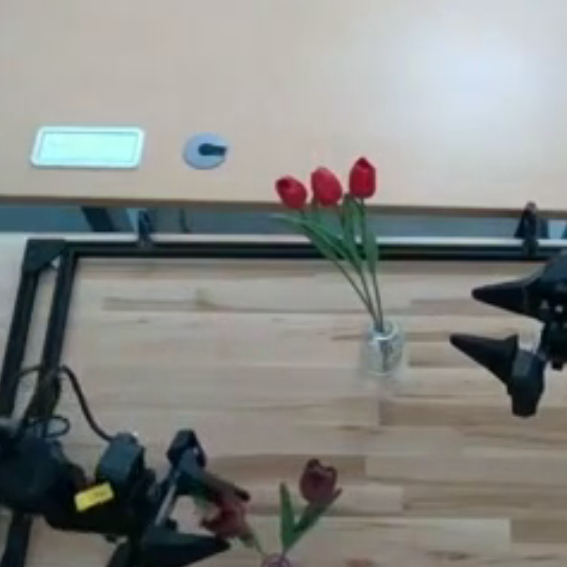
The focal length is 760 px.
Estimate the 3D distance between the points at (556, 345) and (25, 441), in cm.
50.2
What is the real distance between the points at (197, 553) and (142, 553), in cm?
5.1
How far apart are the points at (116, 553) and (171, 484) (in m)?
0.106
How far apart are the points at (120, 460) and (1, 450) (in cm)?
11.7
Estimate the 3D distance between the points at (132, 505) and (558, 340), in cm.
42.7
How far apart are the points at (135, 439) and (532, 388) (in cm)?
37.2
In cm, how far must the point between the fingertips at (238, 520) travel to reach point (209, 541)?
3.6
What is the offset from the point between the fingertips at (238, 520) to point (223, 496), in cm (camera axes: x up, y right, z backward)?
1.8, -1.8, -2.8
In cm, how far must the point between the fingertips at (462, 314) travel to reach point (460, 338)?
4.0
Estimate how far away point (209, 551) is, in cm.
70.9
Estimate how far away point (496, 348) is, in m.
0.703
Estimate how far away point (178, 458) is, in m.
0.794
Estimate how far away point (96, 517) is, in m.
0.743
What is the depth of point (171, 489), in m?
0.769
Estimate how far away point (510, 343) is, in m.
0.685
